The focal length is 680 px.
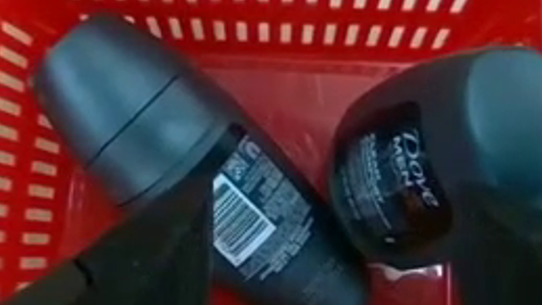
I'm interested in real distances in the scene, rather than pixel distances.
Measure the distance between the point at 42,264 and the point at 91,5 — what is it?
8.0 cm

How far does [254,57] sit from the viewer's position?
22.5 centimetres

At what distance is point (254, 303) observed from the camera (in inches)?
7.77

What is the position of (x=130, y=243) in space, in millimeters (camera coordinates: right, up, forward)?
(-16, -10, 80)

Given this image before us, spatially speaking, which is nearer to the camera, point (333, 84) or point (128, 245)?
point (128, 245)

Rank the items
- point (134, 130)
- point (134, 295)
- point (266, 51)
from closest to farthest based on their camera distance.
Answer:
point (134, 295)
point (134, 130)
point (266, 51)

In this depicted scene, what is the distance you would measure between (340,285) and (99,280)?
13.3cm

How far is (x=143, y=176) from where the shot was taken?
0.18m

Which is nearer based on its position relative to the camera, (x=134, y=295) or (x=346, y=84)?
(x=134, y=295)

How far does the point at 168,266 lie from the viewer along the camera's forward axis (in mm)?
78

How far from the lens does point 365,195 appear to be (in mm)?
158

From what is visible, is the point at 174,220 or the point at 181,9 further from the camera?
the point at 181,9

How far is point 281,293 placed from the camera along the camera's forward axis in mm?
193

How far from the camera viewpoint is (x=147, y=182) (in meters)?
0.18

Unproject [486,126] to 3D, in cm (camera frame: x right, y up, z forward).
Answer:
(3.6, 0.4, 11.2)

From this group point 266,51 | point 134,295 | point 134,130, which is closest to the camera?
point 134,295

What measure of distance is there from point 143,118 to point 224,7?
4.3 cm

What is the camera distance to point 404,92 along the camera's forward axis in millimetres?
139

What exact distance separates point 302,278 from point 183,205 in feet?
0.35

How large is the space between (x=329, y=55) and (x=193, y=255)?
0.473 feet

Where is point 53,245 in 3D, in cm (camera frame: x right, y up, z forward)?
(-6.7, -2.8, 21.2)

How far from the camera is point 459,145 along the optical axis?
116 mm

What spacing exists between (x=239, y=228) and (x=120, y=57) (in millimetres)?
57
